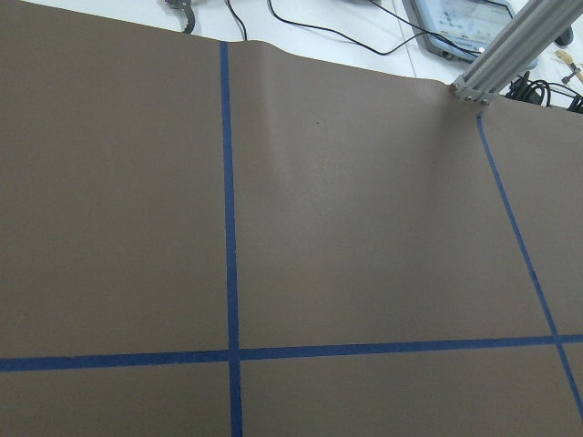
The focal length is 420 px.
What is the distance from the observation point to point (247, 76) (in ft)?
1.769

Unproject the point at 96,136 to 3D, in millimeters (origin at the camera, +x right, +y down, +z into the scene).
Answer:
(-201, -87, 436)

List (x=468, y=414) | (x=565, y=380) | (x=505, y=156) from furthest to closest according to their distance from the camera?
(x=505, y=156)
(x=565, y=380)
(x=468, y=414)

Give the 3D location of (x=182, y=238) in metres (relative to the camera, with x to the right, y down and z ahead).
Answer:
(-0.107, 0.018, 0.416)

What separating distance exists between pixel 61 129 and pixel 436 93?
20.52 inches

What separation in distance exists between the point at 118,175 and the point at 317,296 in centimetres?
23.5

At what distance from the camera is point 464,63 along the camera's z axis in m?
0.904

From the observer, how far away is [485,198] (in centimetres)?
58.8

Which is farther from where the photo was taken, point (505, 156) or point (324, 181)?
point (505, 156)

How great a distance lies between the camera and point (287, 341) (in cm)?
40.5

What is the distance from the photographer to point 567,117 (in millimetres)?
754

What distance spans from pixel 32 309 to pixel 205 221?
16.8 centimetres

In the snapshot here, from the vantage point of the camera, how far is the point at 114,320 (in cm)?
36.3

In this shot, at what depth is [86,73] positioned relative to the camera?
46.5cm

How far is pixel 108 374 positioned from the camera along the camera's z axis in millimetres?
344

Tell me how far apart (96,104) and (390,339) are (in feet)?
1.308

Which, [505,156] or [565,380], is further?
[505,156]

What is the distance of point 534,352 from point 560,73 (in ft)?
2.749

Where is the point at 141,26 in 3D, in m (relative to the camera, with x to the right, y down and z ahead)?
(-0.185, -0.240, 0.521)

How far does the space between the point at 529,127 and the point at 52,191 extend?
70.2cm

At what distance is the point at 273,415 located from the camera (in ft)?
1.218

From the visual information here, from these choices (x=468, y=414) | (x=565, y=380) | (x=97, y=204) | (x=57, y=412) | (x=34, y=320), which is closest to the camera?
(x=57, y=412)

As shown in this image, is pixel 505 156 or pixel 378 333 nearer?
pixel 378 333
